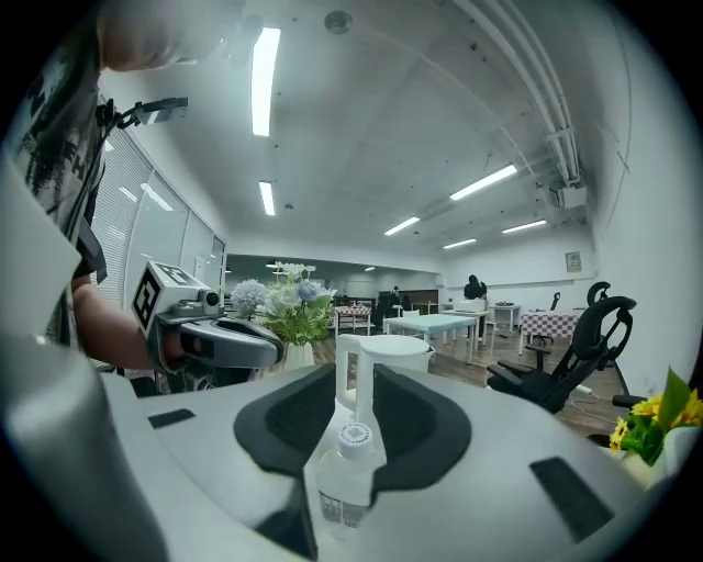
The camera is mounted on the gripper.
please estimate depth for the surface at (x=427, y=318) 2.39 m
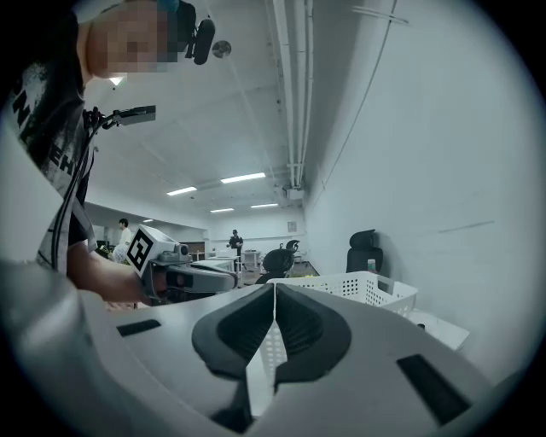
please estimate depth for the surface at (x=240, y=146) 3.19 m
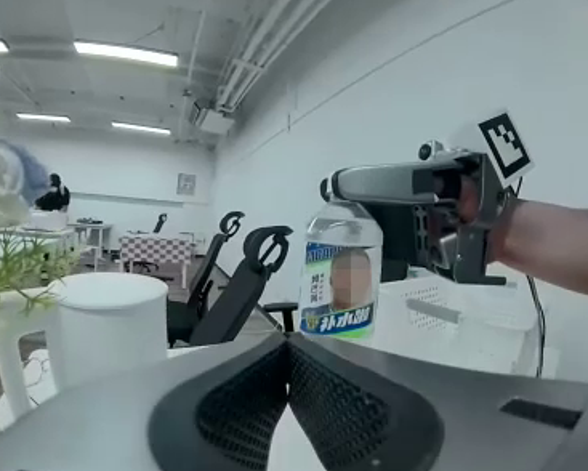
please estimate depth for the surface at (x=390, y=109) 1.33 m
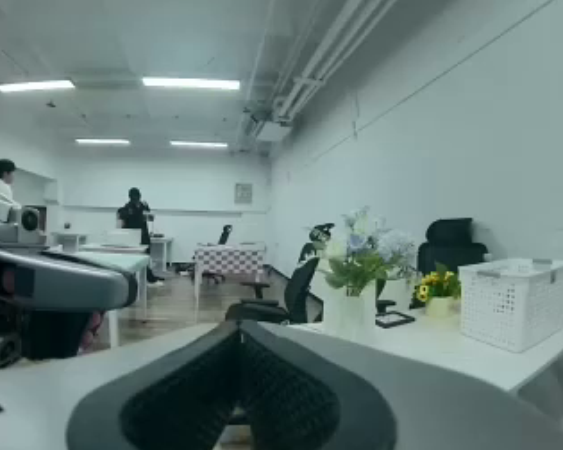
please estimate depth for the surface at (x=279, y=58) 3.61 m
